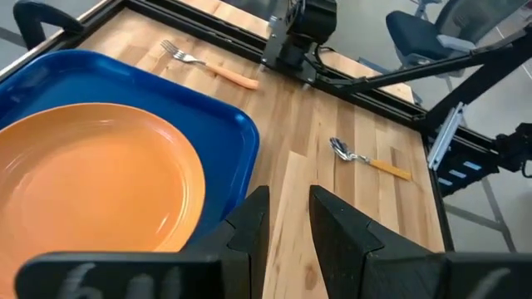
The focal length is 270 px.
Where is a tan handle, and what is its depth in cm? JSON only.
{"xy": [246, 82], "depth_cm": 54.9}
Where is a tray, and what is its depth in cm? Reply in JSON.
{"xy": [72, 75], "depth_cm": 42.8}
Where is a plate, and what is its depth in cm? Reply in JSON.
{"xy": [102, 181], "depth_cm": 34.6}
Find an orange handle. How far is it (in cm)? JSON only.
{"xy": [383, 165], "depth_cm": 54.5}
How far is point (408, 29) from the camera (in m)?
1.916
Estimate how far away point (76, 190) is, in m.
0.329
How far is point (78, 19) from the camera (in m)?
0.470
